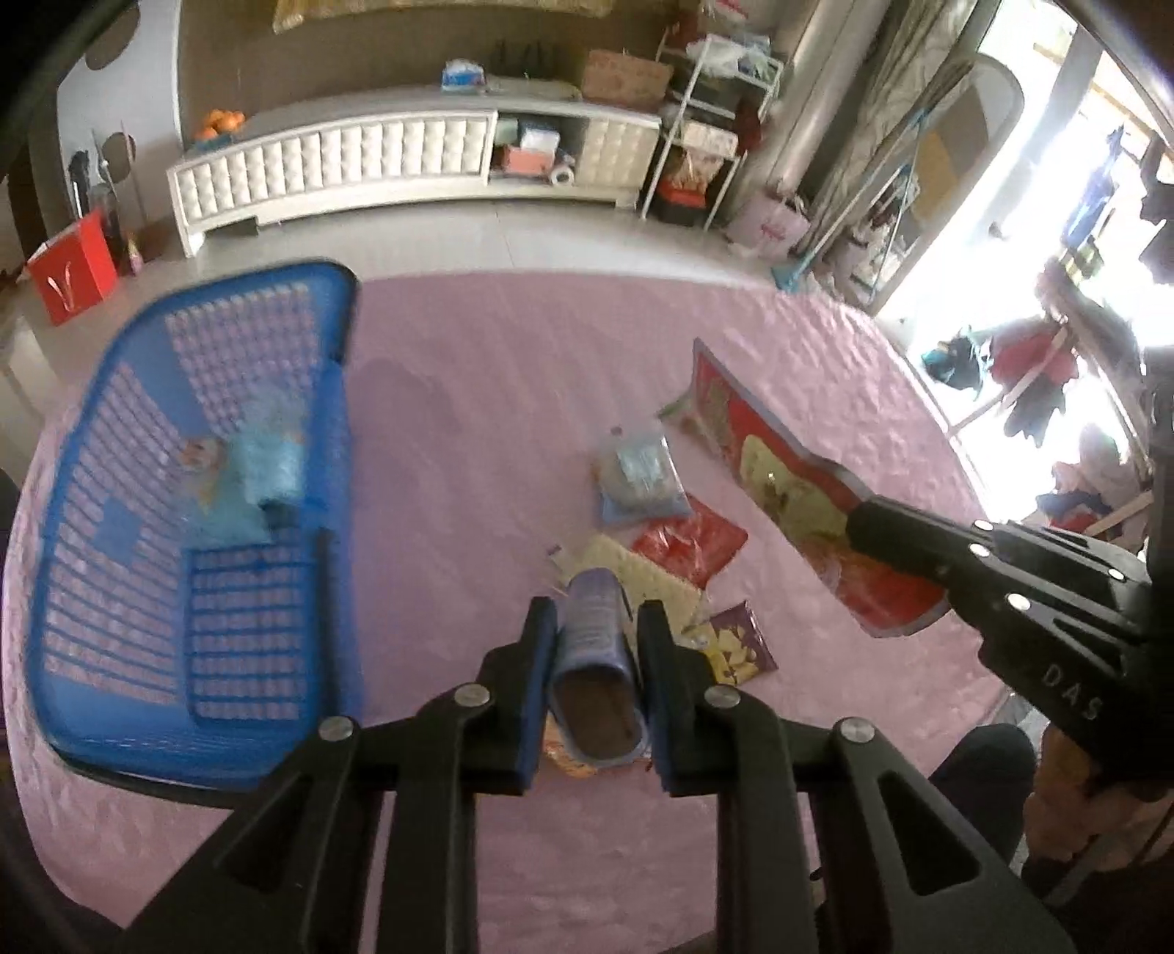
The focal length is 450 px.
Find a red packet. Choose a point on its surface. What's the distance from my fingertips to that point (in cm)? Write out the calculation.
Where the fingertips would meet: at (592, 609), depth ~ 13.1 cm
Red packet: at (695, 548), depth ~ 29.5 cm
Forward = object depth - fingertip depth = 29.5 - 13.1 = 16.4 cm
Right of the fingertips ~ 6.8 cm
Down from the fingertips ~ 0.3 cm
Distance = sqrt(forward**2 + right**2 + down**2) = sqrt(16.4**2 + 6.8**2 + 0.3**2) = 17.8 cm
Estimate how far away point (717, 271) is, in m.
1.394
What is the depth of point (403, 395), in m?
0.306
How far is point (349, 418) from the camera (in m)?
0.285
